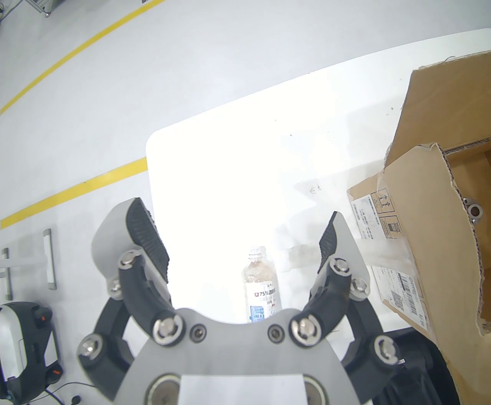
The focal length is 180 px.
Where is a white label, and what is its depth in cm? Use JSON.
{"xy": [261, 294], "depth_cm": 34.2}
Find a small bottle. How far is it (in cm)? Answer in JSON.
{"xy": [259, 279], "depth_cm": 35.6}
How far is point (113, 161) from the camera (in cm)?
130.0
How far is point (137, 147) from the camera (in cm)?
126.2
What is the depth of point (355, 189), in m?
0.34
